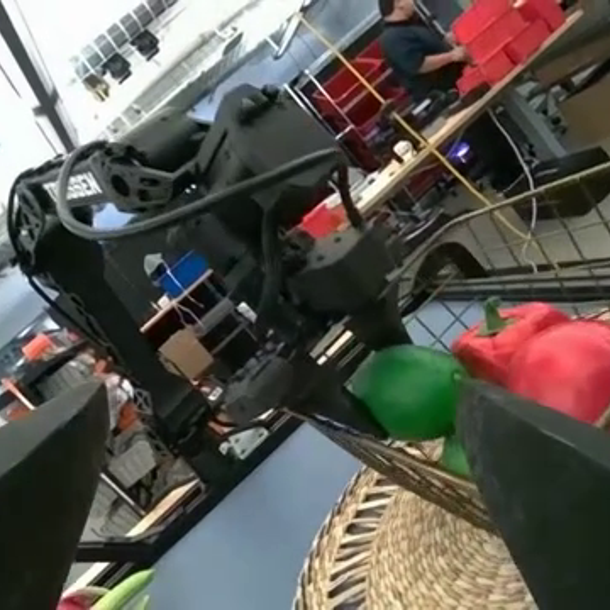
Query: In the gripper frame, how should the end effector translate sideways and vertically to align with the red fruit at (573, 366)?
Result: right by 168 millimetres, down by 72 millimetres
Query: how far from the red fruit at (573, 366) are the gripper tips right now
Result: 240 millimetres
